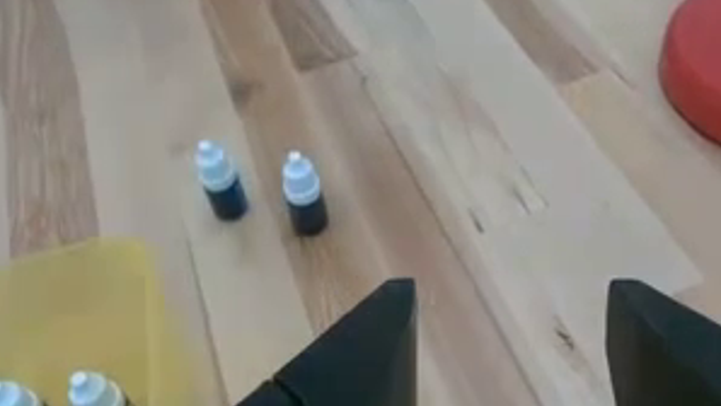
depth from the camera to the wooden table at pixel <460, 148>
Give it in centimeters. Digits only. 42.8
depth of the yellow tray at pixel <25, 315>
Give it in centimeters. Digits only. 35.6
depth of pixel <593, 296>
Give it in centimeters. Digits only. 35.5
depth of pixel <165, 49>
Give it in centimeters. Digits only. 53.0
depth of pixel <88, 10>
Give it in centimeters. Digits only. 57.5
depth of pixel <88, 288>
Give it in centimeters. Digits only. 35.2
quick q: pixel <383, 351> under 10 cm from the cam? yes
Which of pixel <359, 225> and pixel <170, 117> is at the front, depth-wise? pixel <359, 225>
